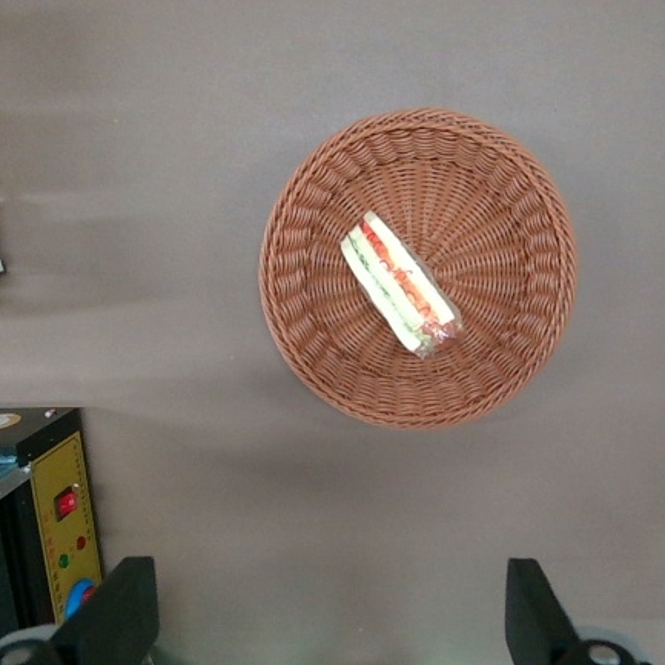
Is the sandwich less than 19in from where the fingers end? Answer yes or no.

Yes

